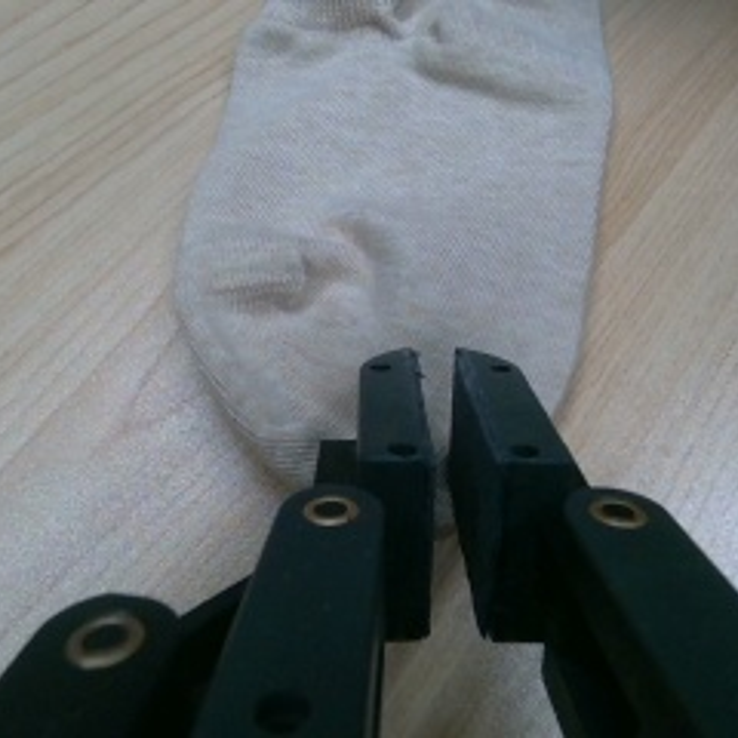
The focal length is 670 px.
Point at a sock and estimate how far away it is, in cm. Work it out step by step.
Pixel: (388, 232)
Opposite edges: (182, 242), (591, 242)
Size in the image = 591 − 182 = 409 px
Actual size ≈ 7.8 cm
Distance = focal length × actual size ÷ size in the image = 670 × 7.8 ÷ 409 = 12.8 cm
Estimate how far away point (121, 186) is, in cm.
14.0
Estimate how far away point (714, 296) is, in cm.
13.3
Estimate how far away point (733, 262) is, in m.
0.14
